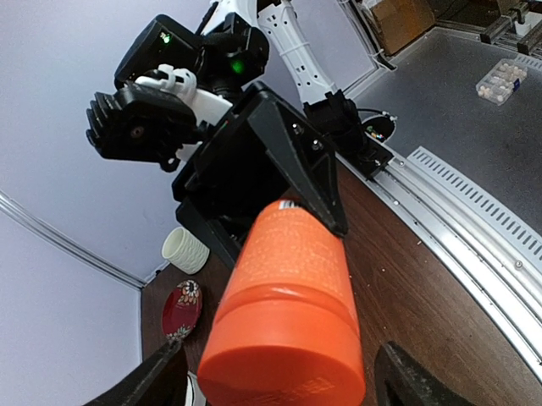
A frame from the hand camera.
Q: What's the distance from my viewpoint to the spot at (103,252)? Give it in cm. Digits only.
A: 77.8
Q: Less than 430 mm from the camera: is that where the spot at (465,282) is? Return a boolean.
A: True
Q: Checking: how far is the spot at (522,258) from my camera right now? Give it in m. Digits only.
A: 0.277
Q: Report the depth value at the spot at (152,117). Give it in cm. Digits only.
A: 11.9
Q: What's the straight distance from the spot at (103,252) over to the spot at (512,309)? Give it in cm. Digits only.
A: 98.8
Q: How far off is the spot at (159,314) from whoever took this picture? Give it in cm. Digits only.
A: 69.6
